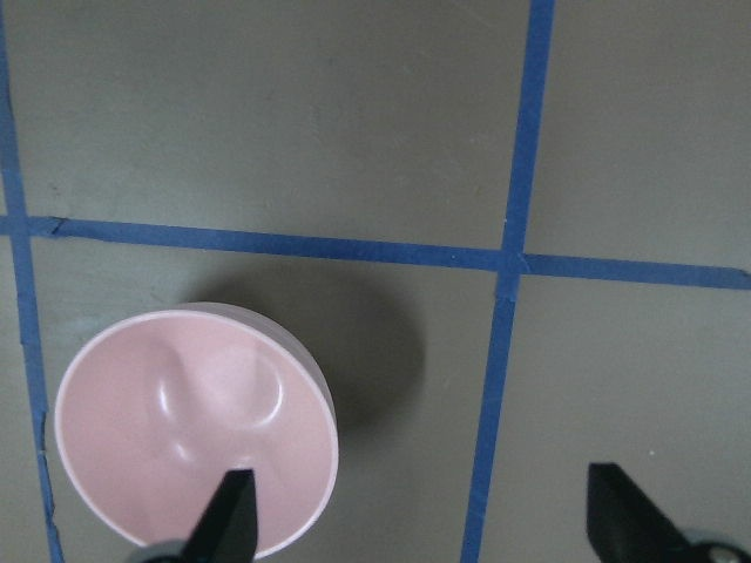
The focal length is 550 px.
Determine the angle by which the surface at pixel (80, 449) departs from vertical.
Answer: 20°
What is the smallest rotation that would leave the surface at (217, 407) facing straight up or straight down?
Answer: 5°
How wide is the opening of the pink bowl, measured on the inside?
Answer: 11.5 cm
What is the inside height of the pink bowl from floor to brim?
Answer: 5.2 cm
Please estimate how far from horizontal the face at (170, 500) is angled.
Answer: 66°
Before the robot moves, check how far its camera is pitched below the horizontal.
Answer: 73°
